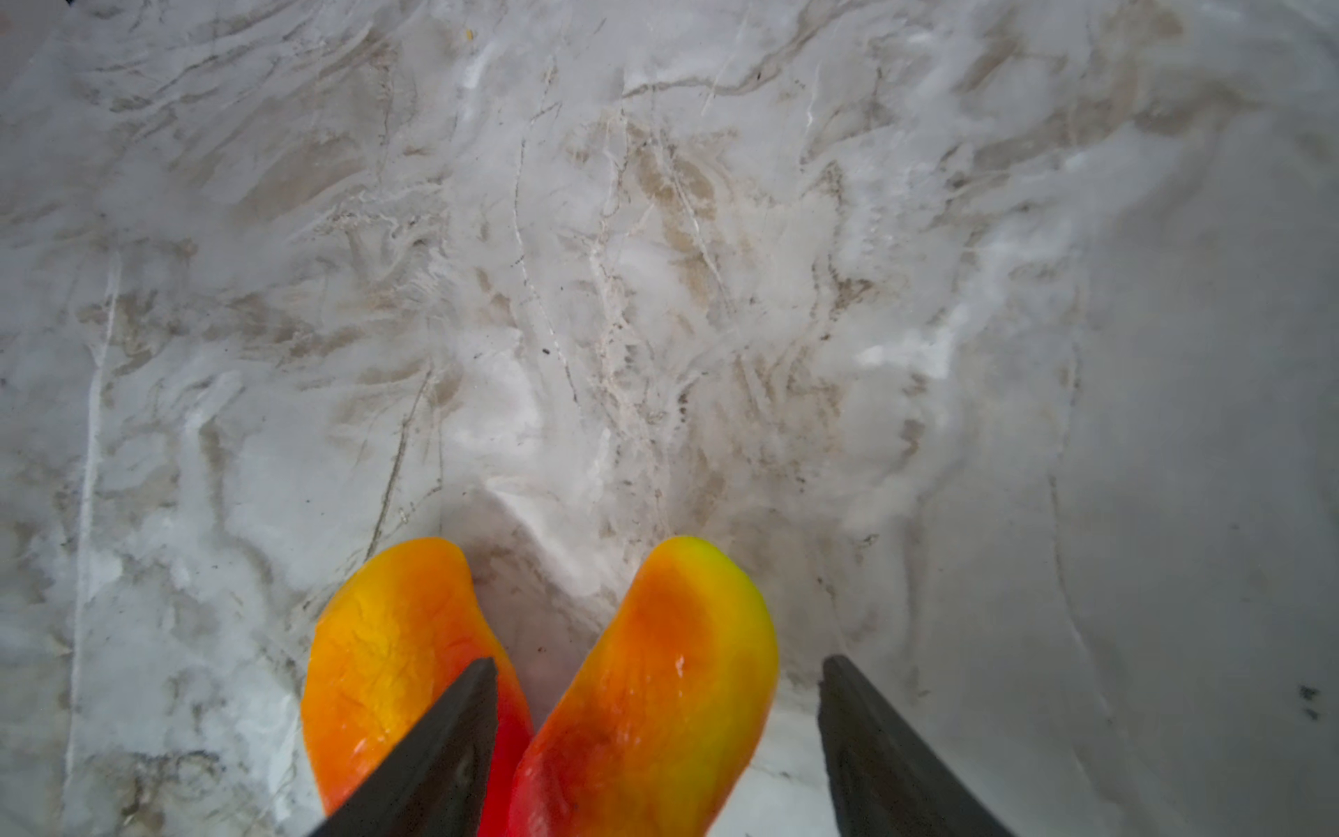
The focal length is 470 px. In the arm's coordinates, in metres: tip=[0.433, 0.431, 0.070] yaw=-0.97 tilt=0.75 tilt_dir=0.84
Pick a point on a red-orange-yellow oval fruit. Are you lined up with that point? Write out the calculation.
Red-orange-yellow oval fruit: pixel (639, 754)
Where the gripper would land, going straight down: (661, 675)
Gap right in the picture ~ -0.005 m
Gap up in the picture ~ -0.014 m
Picture right, in the arm's axes = (cos(yaw), sin(yaw)) = (cos(-0.97), sin(-0.97)) = (0.565, -0.825)
Picture up, in the arm's axes = (-sin(yaw), cos(yaw)) = (0.825, 0.565)
Move = gap right * picture right + gap up * picture up = -0.005 * (0.565, -0.825) + (-0.014) * (0.825, 0.565) = (-0.014, -0.004) m
New position = tip + move = (0.433, 0.431) + (-0.014, -0.004) = (0.419, 0.427) m
Length of the move = sqrt((-0.014)**2 + (-0.004)**2) = 0.015 m
Lined up (within 0.02 m)? 0.015 < 0.02, so yes
